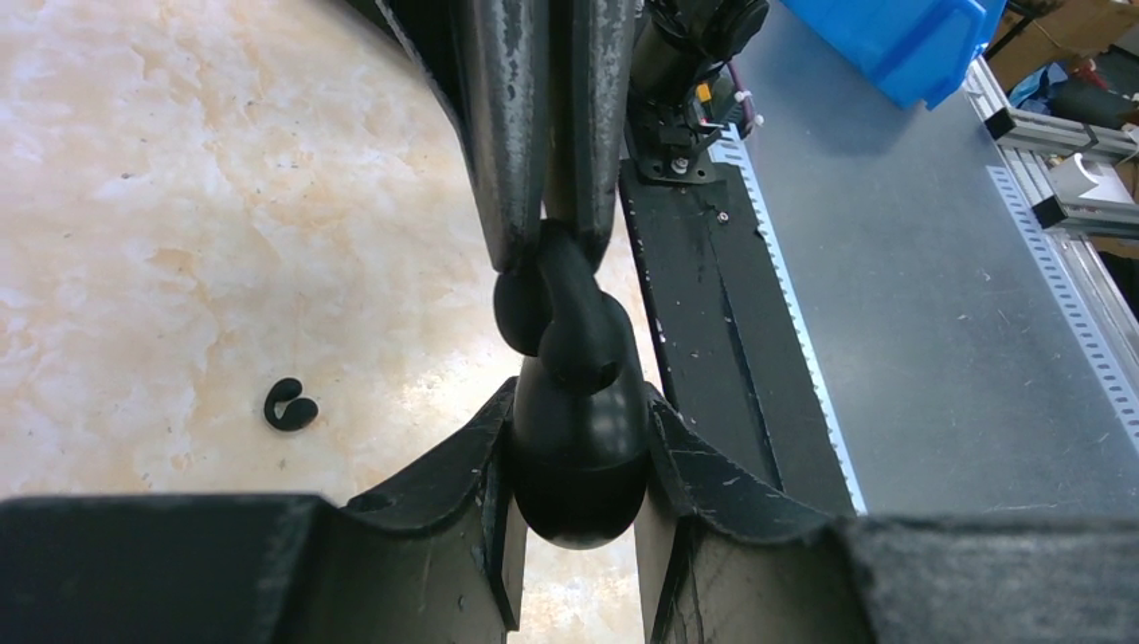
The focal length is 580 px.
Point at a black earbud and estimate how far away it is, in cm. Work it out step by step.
Position in the image: (302, 409)
Endpoints: (270, 389), (307, 425)
Span in pixels = sqrt((307 - 270)^2 + (425 - 389)^2) = 52 px
True span ≈ 2.6 cm
Depth = focal length * true span / span in pixels = 580 * 2.6 / 52 = 29.0 cm
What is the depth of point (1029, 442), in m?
0.476
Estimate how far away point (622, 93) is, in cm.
7.4
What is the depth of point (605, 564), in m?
0.318
